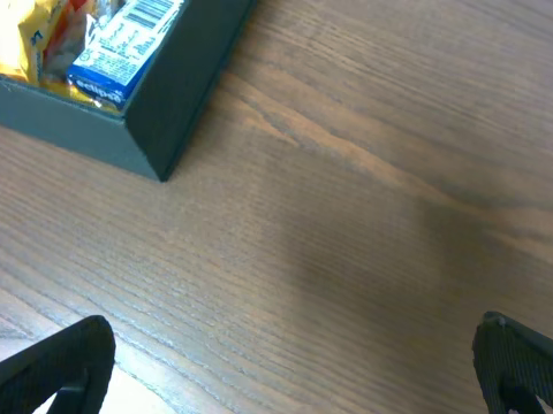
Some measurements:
> Range to point <462, 101>?
About 28.1 cm
> In this picture, how far from the camera is point <171, 183>?
About 24.8 cm
> the depth at point <167, 144>?
About 23.1 cm
> distance from camera to point <176, 142>?
About 24.5 cm
> So is point <6, 242> further from the camera than 31 cm, would you say?
No
> Depth of point <379, 373> from the viewer?
About 21.9 cm
